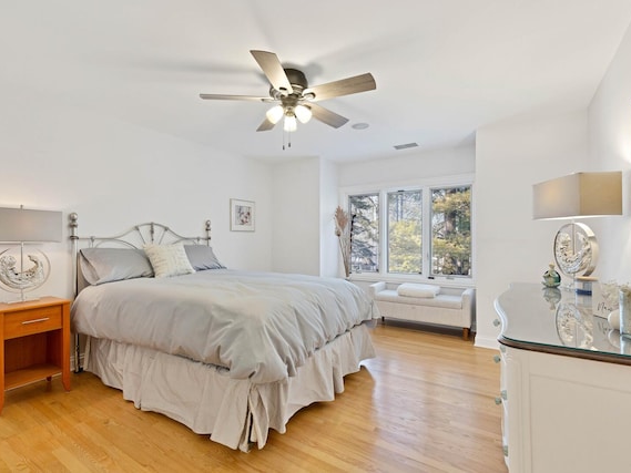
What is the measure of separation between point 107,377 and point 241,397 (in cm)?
161

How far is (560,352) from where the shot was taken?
43.7 inches

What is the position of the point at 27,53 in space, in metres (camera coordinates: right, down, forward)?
(-2.01, -1.27, 2.20)

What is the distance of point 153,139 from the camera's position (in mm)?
3796

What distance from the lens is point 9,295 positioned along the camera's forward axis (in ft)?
8.72

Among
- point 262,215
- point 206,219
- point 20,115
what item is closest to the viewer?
point 20,115

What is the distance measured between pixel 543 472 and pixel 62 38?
3284 millimetres

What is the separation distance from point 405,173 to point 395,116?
5.78ft

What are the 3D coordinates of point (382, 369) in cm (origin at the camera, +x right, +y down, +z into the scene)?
(63, 127, 318)

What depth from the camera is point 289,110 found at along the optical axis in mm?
2560

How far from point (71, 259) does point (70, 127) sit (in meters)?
1.27

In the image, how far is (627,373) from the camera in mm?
1048

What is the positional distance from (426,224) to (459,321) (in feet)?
4.99

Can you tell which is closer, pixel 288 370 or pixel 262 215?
pixel 288 370

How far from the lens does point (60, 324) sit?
2592 millimetres

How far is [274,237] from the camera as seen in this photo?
5.62m

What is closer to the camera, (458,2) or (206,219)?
(458,2)

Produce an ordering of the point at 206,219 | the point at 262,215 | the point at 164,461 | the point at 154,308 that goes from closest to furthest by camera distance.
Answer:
1. the point at 164,461
2. the point at 154,308
3. the point at 206,219
4. the point at 262,215

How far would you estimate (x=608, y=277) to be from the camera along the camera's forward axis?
2657 millimetres

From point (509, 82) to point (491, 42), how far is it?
2.37ft

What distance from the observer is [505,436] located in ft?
5.57

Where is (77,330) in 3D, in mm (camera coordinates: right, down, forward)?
(-2121, 837, 2829)

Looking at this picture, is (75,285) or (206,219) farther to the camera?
(206,219)
